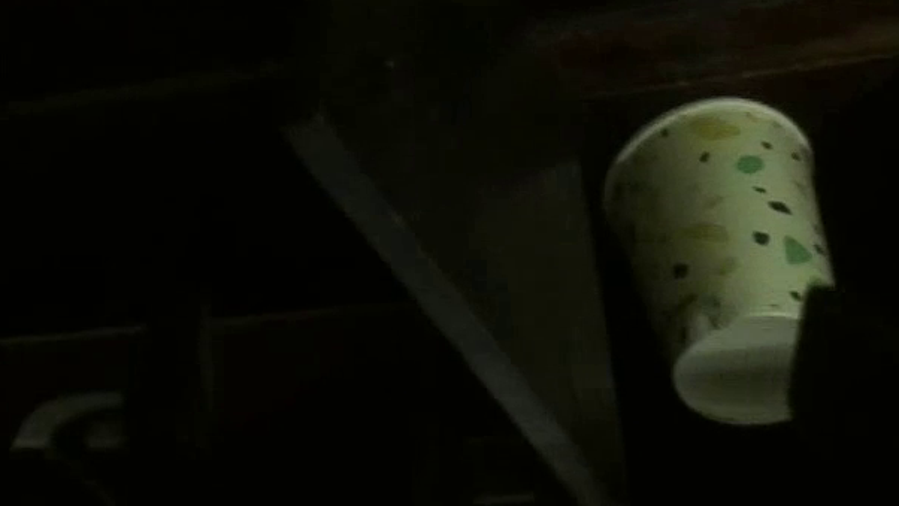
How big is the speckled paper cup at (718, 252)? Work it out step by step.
Actual size ≈ 12.8 cm
Opposite edges: (694, 103), (747, 423)
Apparent size = √((747 - 694)² + (423 - 103)²) = 324 px
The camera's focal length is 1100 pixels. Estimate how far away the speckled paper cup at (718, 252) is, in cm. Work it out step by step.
Depth = focal length × actual size / apparent size = 1100 × 12.8 / 324 = 43.5 cm
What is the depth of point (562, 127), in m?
0.408
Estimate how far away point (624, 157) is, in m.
0.459
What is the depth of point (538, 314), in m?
0.280
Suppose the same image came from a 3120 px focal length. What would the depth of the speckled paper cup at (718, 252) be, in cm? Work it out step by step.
Depth = focal length × actual size / apparent size = 3120 × 12.8 / 324 = 123.3 cm
